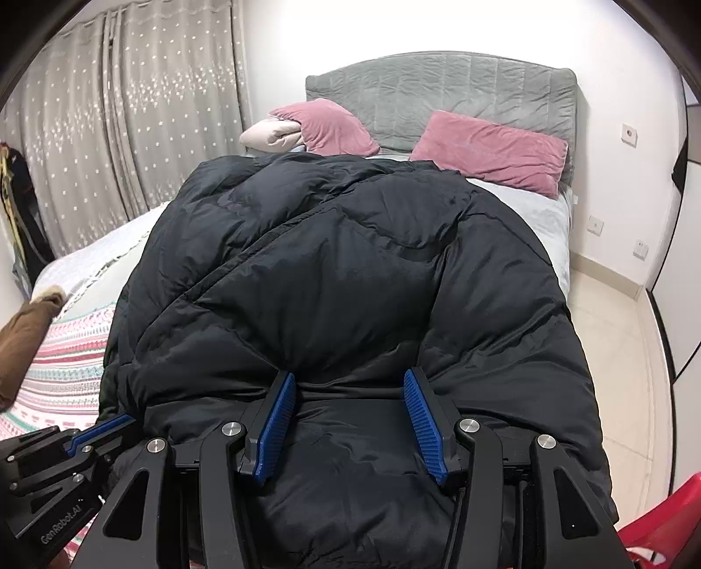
Prompt: what's the real distance pixel (153, 379) to pixel (521, 111)
Response: Approximately 1455 mm

Prompt: Check which of pixel (494, 402) and pixel (399, 351) is farther from the camera.
Response: Pixel (399, 351)

Prompt: Pixel (153, 379) vs pixel (521, 111): is the first one nearer the camera? Reply YES or NO.
Response: YES

